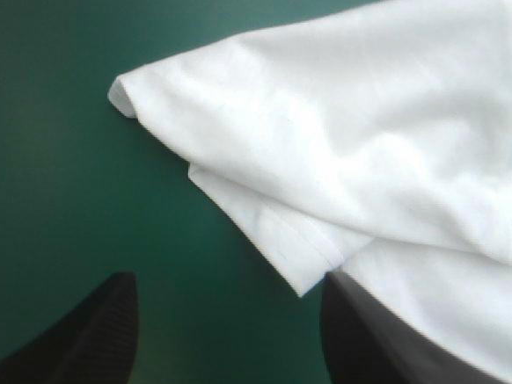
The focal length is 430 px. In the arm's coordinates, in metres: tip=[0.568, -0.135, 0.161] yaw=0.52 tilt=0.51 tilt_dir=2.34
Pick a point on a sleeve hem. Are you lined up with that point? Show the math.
Sleeve hem: at (302, 253)
Where the gripper would land: (253, 280)
Gap right in the image ≈ 0.021 m
Gap up in the image ≈ 0.011 m
Image right, in the arm's axes = (cos(yaw), sin(yaw)) = (cos(0.52), sin(0.52)) = (0.868, 0.497)
Image up, in the arm's axes = (-sin(yaw), cos(yaw)) = (-0.497, 0.868)
Move = gap right × image right + gap up × image up = 0.021 × (0.868, 0.497) + 0.011 × (-0.497, 0.868) = (0.013, 0.020) m
Goal = tip + move = (0.568, -0.135) + (0.013, 0.020) = (0.581, -0.115) m
Distance to move = √(0.013² + 0.020²) = 0.024 m
Lined up (within 0.02 m)? 0.024 ≥ 0.02, so no
